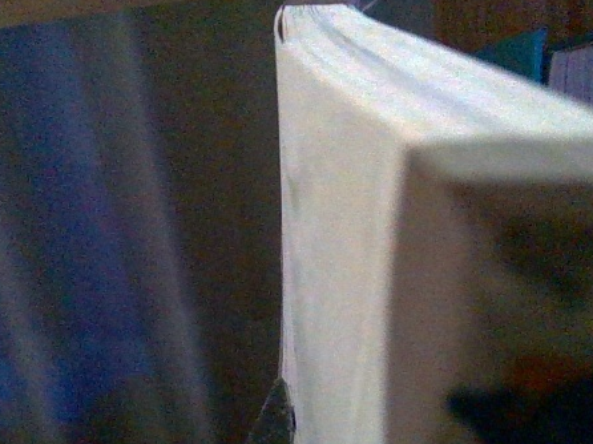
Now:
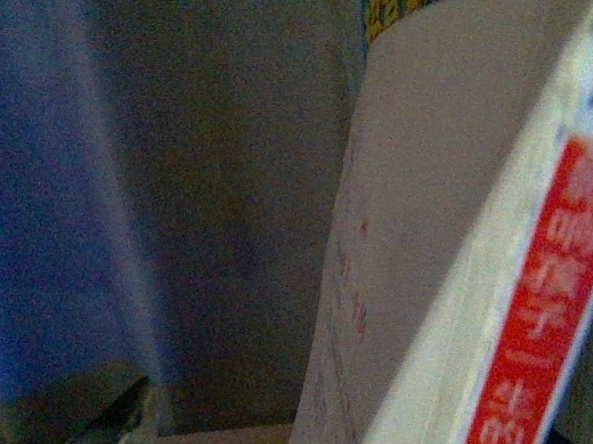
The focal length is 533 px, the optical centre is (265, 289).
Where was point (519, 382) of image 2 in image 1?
moved
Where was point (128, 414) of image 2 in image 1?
on the gripper
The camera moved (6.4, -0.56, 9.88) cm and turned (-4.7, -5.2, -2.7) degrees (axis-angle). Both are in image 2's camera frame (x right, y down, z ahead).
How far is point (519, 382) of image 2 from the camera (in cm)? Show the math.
Same point in image 1: it moved, so can't triangulate
Depth ≈ 6.0 cm
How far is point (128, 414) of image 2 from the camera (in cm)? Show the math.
Same point in image 1: it moves with the camera, so can't triangulate
Depth ≈ 8.6 cm
